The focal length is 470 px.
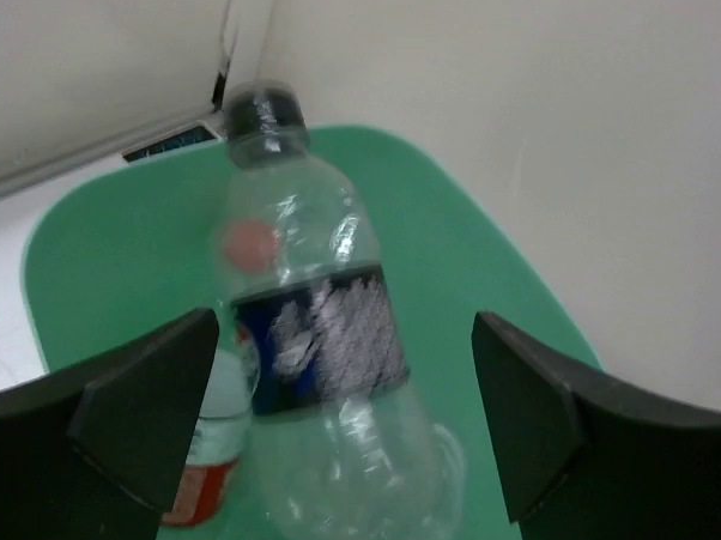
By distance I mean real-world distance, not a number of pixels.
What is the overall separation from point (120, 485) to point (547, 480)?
0.275 feet

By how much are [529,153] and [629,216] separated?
11.0 cm

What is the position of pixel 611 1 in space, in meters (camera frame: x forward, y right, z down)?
(0.364, 0.196, -0.210)

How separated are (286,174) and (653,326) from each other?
45.4 centimetres

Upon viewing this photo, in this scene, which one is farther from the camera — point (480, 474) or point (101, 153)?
point (101, 153)

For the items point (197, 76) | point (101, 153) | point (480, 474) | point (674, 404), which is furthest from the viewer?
point (197, 76)

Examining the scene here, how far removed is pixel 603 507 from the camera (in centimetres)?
7.0

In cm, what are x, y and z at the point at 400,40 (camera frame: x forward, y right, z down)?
(48.0, 4.1, -23.6)

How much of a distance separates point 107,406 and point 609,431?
8.6 cm

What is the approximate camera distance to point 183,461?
12.6 centimetres

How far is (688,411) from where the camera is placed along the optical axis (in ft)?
0.235

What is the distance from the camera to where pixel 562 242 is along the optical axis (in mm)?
495

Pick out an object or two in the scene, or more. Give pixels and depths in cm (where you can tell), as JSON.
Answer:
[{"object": "clear plastic bottle", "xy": [320, 347]}, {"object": "mint-green bin", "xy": [476, 258], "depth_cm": 26.6}, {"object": "red-capped bottle", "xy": [248, 244]}]

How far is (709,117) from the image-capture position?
367mm

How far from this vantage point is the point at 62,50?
0.391 m

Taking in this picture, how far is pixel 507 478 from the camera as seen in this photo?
0.115 meters

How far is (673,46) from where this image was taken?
14.03 inches

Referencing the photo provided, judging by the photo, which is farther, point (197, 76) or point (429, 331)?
point (197, 76)
